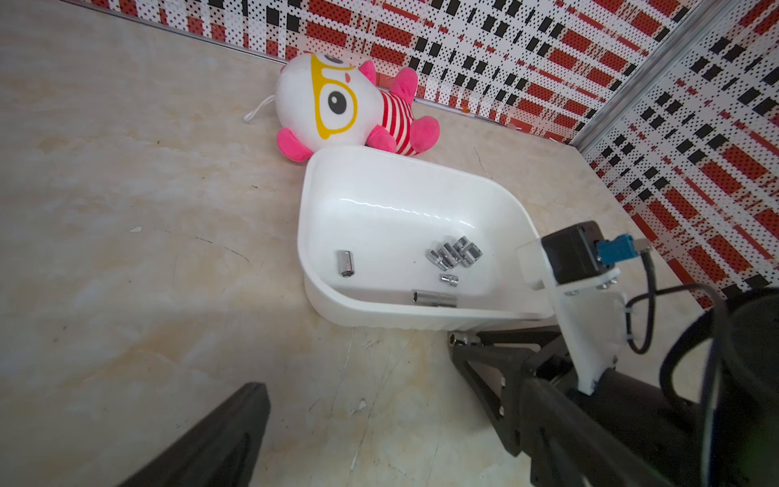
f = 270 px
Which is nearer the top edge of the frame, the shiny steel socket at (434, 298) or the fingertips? The shiny steel socket at (434, 298)
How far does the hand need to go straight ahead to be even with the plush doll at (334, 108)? About 25.6 cm
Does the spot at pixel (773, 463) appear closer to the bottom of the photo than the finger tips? Yes
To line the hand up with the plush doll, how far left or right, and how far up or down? Left 6.3 cm, up 7.4 cm
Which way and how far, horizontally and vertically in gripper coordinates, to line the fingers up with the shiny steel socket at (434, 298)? Right 4.2 cm, down 8.7 cm
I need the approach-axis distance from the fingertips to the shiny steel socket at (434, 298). About 16.2 cm
